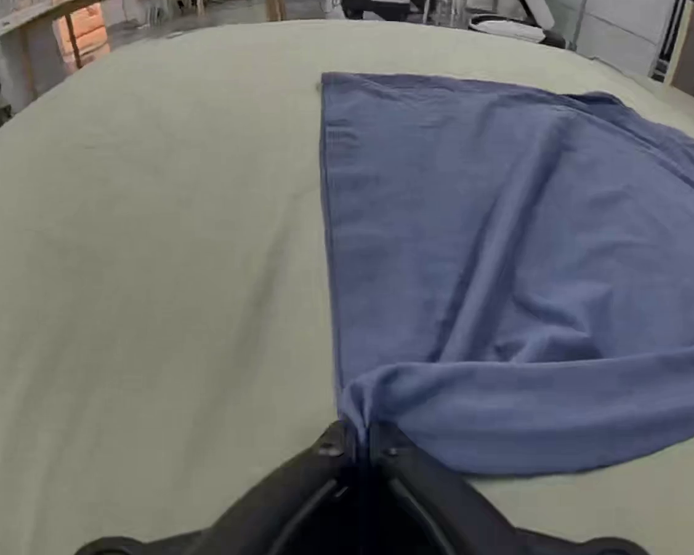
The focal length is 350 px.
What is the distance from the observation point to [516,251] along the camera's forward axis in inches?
7.93

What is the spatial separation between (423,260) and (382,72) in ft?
1.182

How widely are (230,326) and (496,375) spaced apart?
4.88 inches

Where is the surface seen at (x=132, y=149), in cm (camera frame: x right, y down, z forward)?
(-21.2, -12.5, 29.0)

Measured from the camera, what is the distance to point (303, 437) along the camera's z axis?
0.418 ft

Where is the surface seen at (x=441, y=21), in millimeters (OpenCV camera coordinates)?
(872, -2427, 2652)

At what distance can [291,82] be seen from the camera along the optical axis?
1.302 feet

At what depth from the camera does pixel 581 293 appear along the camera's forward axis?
0.182 meters

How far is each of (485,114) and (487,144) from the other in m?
0.067

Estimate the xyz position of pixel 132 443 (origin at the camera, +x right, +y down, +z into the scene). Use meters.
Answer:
(-0.090, 0.069, 0.118)

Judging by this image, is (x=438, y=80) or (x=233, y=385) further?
(x=438, y=80)

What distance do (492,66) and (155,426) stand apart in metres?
0.656

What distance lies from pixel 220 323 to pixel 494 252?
15.5cm

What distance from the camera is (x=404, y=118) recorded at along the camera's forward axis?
30.4cm

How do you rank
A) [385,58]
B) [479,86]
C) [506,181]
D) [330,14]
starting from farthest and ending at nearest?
[330,14] > [385,58] > [479,86] > [506,181]

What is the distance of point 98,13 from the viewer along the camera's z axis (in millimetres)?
4165

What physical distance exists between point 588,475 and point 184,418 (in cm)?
18.2

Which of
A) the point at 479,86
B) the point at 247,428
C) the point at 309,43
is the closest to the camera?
the point at 247,428

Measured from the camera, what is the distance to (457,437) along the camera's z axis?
0.439ft

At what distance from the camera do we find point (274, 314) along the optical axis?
0.539 ft

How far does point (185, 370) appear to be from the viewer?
14.2cm

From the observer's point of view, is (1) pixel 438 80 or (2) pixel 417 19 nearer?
(1) pixel 438 80

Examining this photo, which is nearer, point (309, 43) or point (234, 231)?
point (234, 231)
